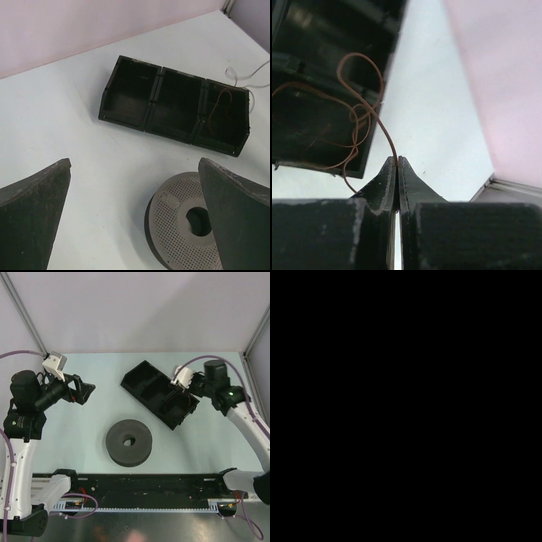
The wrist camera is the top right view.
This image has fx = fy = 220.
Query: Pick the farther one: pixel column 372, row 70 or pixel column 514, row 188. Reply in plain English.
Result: Between pixel column 372, row 70 and pixel column 514, row 188, the object deeper in the scene is pixel column 514, row 188.
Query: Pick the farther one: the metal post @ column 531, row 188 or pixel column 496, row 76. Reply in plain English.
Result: Between the metal post @ column 531, row 188 and pixel column 496, row 76, the object deeper in the scene is the metal post @ column 531, row 188.
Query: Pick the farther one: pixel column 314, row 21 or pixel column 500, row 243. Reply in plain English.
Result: Between pixel column 314, row 21 and pixel column 500, row 243, the object deeper in the scene is pixel column 314, row 21.
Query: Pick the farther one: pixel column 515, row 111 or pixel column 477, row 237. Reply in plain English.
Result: Between pixel column 515, row 111 and pixel column 477, row 237, the object deeper in the scene is pixel column 515, row 111.
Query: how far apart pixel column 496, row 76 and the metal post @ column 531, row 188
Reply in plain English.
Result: The distance separating pixel column 496, row 76 and the metal post @ column 531, row 188 is roughly 34.1 cm.
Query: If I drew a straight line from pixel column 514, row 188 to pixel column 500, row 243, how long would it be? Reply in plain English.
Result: As the crow flies, pixel column 514, row 188 to pixel column 500, row 243 is 72.3 cm.
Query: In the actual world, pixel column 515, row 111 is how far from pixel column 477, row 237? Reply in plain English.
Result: The real-world distance between pixel column 515, row 111 and pixel column 477, row 237 is approximately 58.3 cm.
